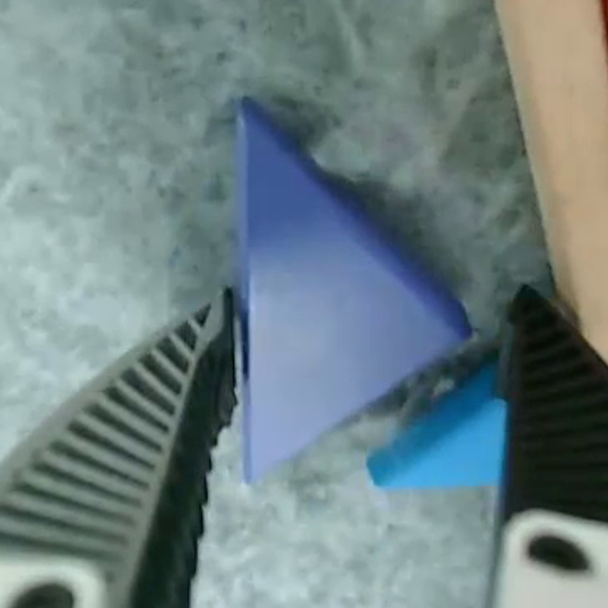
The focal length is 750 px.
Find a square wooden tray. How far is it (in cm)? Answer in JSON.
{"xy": [538, 67], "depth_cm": 9.3}
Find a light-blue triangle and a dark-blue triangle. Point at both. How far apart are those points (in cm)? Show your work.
Light-blue triangle: at (446, 444), depth: about 12.2 cm
Dark-blue triangle: at (320, 302), depth: about 10.6 cm
Offset across the image: about 3.2 cm
Depth offset = 12.2 - 10.6 = 1.6 cm
Total distance = sqrt(offset across the image^2 + depth offset^2) = sqrt(3.2^2 + 1.6^2) = 3.6 cm
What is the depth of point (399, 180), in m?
0.110
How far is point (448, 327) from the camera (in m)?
0.108
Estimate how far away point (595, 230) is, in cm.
10.5
